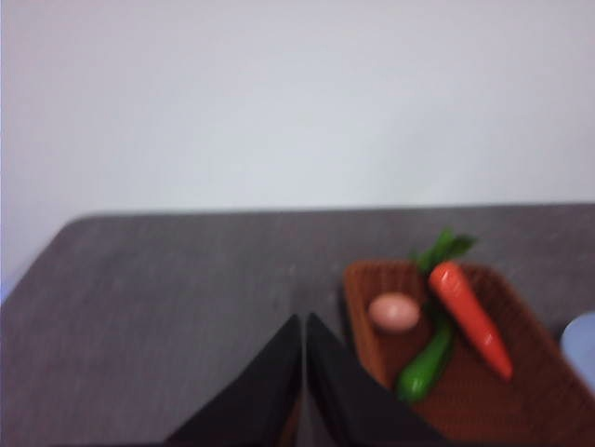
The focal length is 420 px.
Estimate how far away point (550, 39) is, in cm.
71.9
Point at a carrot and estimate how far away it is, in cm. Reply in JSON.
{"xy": [449, 283], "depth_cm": 49.4}
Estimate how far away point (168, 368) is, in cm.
46.2
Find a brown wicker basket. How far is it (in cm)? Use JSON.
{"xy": [546, 407], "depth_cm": 39.2}
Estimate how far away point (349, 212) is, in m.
0.813
